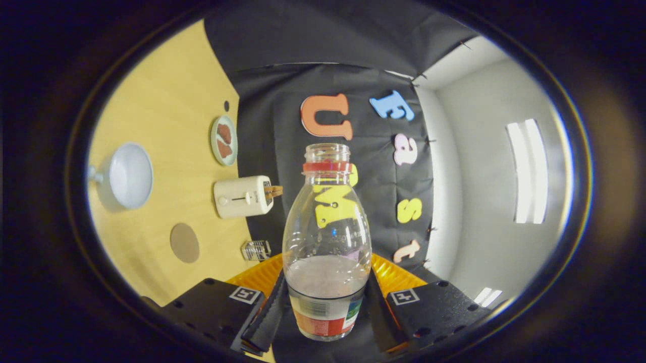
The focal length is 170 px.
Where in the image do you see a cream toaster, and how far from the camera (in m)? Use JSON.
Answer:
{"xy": [244, 196], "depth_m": 0.435}

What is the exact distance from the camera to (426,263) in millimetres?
1286

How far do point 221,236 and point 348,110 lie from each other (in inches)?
38.37

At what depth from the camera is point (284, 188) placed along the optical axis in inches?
31.73

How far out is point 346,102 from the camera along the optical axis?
34.78 inches

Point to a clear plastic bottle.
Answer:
(327,236)

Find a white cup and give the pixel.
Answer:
(130,175)

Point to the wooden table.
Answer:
[162, 116]

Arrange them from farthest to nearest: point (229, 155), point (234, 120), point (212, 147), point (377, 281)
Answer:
1. point (234, 120)
2. point (229, 155)
3. point (212, 147)
4. point (377, 281)

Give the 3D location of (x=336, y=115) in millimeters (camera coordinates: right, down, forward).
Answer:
(53, -481, 872)

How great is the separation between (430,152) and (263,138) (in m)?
1.242

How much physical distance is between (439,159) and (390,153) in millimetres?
646

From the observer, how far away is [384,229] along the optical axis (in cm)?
104.9

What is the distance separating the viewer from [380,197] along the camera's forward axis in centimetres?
101.4

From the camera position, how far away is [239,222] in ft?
2.006

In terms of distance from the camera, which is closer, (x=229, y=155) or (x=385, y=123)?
(x=229, y=155)

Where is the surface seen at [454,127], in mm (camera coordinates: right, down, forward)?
(1385, -758, 1289)

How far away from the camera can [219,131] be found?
0.479 meters

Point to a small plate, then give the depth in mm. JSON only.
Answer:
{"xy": [224, 140], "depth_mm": 528}

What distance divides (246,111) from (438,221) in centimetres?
178.1

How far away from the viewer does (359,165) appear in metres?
0.941

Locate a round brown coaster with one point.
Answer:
[184, 242]

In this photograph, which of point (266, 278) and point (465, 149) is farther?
point (465, 149)
